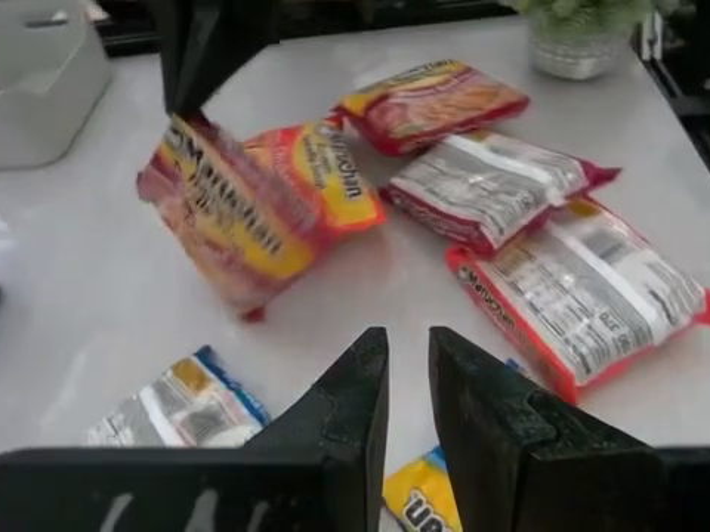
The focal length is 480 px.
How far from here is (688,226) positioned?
0.343 meters

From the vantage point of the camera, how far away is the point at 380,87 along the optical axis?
416 mm

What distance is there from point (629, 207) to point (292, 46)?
1.345 ft

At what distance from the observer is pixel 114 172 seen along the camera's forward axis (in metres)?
0.469

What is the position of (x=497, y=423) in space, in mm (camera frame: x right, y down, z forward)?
(19, 21, 64)

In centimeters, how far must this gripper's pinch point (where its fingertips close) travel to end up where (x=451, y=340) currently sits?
1.6

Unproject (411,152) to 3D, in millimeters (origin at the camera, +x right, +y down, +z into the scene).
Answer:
(51, -101, 429)

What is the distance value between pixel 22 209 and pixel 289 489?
20.67 inches

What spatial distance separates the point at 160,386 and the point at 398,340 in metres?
0.153

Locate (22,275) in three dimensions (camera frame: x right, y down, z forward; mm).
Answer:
(-279, 8, 405)

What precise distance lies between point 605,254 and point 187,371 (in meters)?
0.273

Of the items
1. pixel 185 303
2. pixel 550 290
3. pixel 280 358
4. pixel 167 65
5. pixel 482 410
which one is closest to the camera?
pixel 482 410

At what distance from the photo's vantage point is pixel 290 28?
1.892 ft

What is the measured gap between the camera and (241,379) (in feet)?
1.056

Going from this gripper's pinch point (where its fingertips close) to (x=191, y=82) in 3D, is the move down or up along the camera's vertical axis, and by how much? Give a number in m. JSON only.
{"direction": "up", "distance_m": 0.120}

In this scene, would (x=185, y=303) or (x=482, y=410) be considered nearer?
(x=482, y=410)

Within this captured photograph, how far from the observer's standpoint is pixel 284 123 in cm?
48.0

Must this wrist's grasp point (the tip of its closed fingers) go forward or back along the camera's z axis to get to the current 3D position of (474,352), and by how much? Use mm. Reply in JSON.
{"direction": "back", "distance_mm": 20}

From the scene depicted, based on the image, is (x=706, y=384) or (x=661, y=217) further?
(x=661, y=217)

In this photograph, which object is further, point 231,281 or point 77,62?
point 77,62

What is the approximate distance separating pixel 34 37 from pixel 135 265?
1.212 feet

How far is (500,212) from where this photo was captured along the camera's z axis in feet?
1.003

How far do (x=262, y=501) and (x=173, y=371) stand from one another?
11.52 inches

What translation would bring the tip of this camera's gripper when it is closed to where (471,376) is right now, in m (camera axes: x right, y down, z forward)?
(0.006, -0.002, -0.031)

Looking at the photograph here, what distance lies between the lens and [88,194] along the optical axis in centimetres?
45.5

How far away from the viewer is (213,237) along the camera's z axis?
281mm

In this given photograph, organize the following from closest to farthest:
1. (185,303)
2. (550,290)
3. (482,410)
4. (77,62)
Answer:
(482,410), (550,290), (185,303), (77,62)
